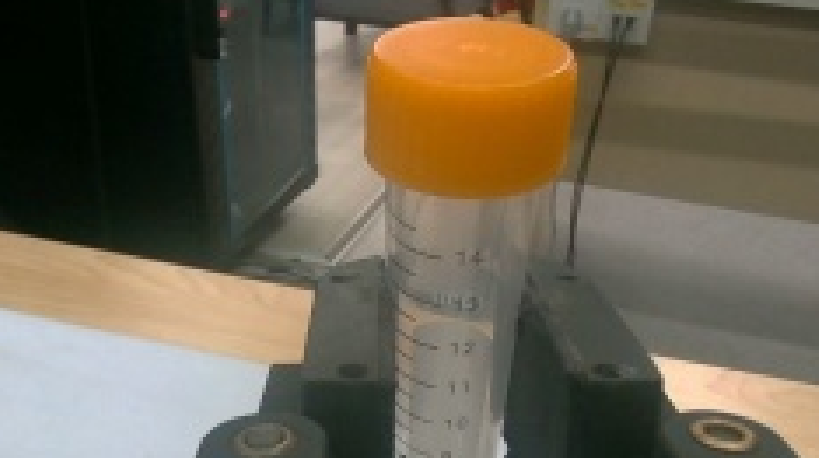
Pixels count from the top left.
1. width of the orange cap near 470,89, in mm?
Approx. 18 millimeters
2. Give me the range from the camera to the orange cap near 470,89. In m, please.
Approx. 0.062 meters
